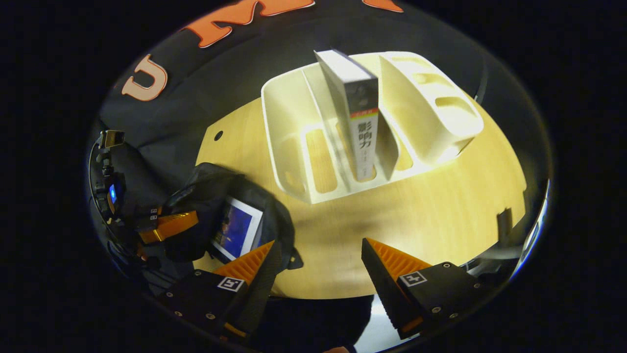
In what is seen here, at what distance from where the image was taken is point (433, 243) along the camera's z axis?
203 millimetres

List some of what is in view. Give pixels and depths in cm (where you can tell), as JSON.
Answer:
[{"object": "cream bookshelf", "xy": [289, 142], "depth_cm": 30.3}, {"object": "grey book", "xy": [359, 122], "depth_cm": 13.7}, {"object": "blue-covered book", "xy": [237, 228], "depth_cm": 30.6}, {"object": "schoolbag", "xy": [215, 186]}]

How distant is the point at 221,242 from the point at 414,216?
1.420ft

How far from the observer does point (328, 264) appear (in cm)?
26.1

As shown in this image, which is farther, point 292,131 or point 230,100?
point 230,100

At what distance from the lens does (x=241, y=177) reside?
0.384 meters

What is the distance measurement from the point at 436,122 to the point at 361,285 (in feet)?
1.109

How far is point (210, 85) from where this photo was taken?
385 mm

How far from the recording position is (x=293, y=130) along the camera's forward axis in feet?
1.136

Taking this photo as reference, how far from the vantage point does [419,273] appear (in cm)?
6.1

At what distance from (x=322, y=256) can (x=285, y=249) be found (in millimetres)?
73

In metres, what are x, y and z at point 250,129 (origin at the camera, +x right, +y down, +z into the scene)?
(-0.221, -0.200, 0.480)

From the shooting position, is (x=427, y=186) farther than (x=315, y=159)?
No

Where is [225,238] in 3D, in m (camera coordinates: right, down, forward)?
(-0.214, 0.158, 0.310)

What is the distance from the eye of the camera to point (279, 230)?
29.0 cm

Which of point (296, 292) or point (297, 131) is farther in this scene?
point (297, 131)

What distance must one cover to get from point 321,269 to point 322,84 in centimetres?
41.9

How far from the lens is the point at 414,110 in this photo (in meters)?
0.205
